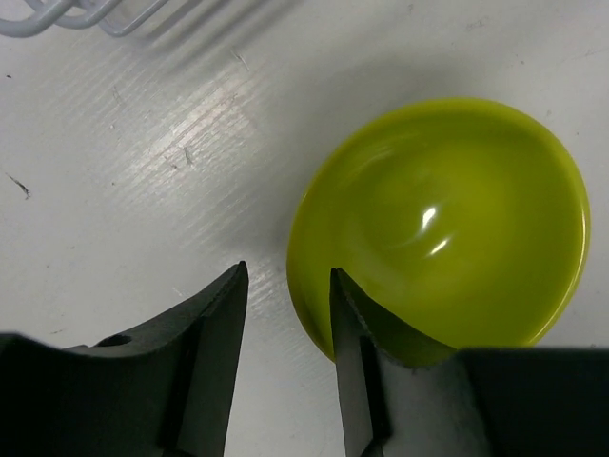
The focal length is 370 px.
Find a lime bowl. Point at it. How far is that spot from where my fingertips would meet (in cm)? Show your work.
Where the fingertips would meet: at (288, 275), depth ≈ 14.9 cm
Lime bowl: at (451, 207), depth ≈ 16.9 cm
Ahead = object depth - fingertip depth = 16.9 - 14.9 = 2.0 cm
Right of the fingertips ≈ 7.3 cm
Down from the fingertips ≈ -2.9 cm
Total distance = √(ahead² + right² + down²) = √(2.0² + 7.3² + (-2.9)²) = 8.1 cm
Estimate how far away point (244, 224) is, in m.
0.185
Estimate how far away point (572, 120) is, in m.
0.181
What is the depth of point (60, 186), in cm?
17.4
